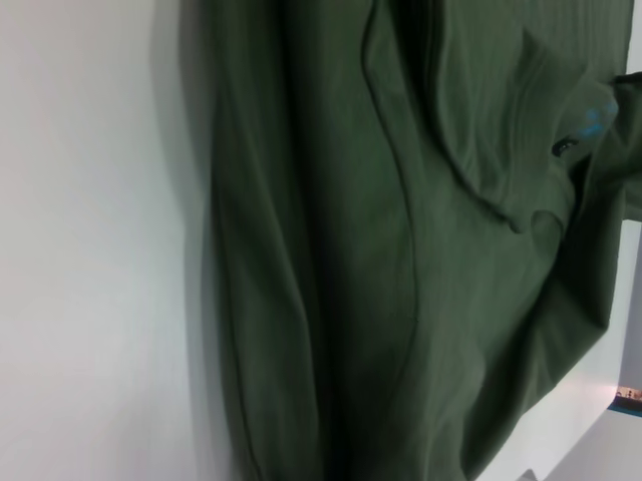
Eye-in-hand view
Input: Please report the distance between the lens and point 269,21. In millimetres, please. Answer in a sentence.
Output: The camera is separated from point 269,21 by 139 millimetres.
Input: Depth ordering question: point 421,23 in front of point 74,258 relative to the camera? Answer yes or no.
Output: no
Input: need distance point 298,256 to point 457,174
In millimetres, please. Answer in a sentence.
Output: A string stretched from point 298,256 to point 457,174 would measure 94 millimetres.
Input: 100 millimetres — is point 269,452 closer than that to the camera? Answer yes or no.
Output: no
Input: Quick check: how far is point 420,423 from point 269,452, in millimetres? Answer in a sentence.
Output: Measured point to point, point 420,423 and point 269,452 are 47 millimetres apart.
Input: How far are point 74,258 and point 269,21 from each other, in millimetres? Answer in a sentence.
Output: The real-world distance between point 74,258 and point 269,21 is approximately 68 millimetres.
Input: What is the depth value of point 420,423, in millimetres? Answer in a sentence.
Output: From the lens, point 420,423 is about 180 millimetres away.
